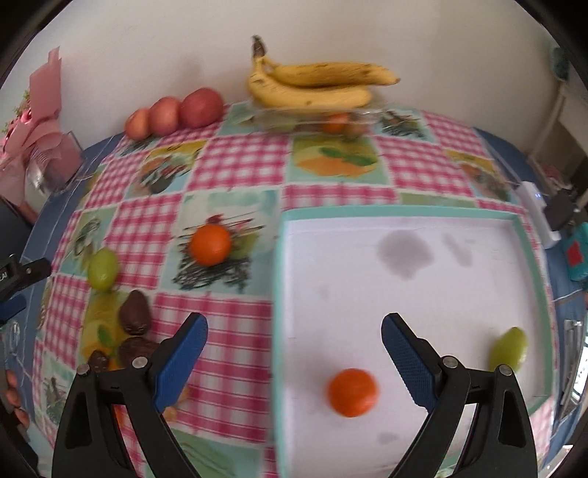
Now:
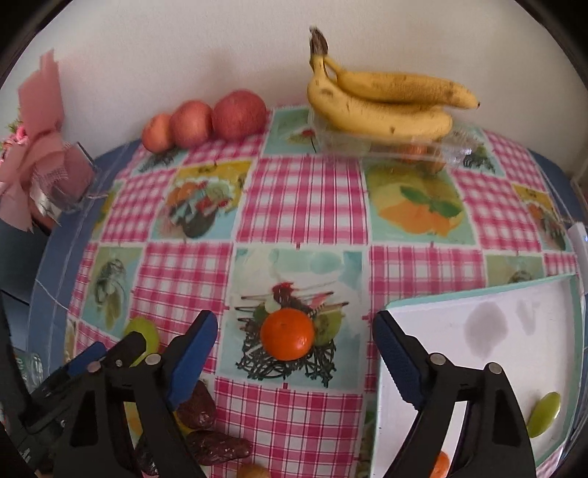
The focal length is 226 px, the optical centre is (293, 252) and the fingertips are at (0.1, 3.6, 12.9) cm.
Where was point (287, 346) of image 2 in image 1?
[205, 251]
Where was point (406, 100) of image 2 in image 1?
[328, 83]
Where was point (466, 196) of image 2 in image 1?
[385, 153]
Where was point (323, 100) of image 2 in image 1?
[256, 86]
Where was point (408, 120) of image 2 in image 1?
[324, 95]
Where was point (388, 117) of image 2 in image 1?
[307, 94]
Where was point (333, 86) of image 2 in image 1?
[267, 77]
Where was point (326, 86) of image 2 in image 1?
[261, 77]
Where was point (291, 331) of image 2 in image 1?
[209, 240]
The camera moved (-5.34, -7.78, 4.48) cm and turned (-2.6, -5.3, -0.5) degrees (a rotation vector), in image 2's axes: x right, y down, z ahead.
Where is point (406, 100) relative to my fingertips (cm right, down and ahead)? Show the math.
Same point in image 1: (328, 83)
Lens distortion: too large to triangulate
Depth ≈ 18.6 cm
Right of the camera ≈ 12.6 cm
Down from the camera ≈ -16.9 cm
From the fingertips = (right, down, depth) - fingertips = (12.6, -16.9, 18.6) - (0.1, 3.6, 12.9) = (12.5, -20.5, 5.7) cm
Between the fingers? no
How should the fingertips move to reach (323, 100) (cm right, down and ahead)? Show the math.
Same point in image 1: (256, 86)
Lens distortion: too large to triangulate
Depth ≈ 17.7 cm
Right of the camera ≈ 2.9 cm
Down from the camera ≈ -14.4 cm
From the fingertips = (right, down, depth) - fingertips = (2.9, -14.4, 17.7) - (0.1, 3.6, 12.9) = (2.8, -18.0, 4.8) cm
Between the fingers? no
